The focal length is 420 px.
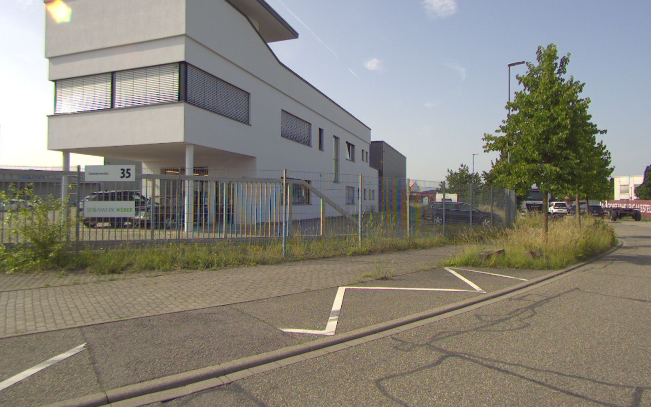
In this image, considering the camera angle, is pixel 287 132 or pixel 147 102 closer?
pixel 147 102

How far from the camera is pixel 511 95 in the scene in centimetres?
1375

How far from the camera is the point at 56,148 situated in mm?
18436

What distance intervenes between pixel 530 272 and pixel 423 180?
6.04 m

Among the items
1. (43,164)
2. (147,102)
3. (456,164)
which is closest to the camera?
(43,164)

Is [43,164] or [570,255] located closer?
[43,164]

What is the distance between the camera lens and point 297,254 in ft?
33.1

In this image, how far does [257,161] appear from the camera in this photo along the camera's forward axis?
2201 cm

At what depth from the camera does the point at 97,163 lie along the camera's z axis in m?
9.44

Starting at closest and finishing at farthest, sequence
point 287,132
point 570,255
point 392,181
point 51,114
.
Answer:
point 570,255 < point 392,181 < point 51,114 < point 287,132

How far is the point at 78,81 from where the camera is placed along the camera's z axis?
17739 millimetres

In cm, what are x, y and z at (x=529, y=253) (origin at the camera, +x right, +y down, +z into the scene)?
(484, 115, 1053)

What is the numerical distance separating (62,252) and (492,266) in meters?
9.54

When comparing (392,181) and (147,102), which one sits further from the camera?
(147,102)

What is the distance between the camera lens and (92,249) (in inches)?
377

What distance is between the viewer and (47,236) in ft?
28.2

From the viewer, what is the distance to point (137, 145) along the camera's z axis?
1758 cm

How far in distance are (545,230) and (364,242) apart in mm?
5260

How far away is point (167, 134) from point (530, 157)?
12.8 metres

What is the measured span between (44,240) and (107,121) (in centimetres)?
998

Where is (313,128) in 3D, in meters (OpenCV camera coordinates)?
(-0.91, -5.19, 30.30)

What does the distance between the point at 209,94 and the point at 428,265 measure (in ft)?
42.2

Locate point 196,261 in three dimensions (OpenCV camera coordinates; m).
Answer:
(-2.71, 1.17, 8.69)
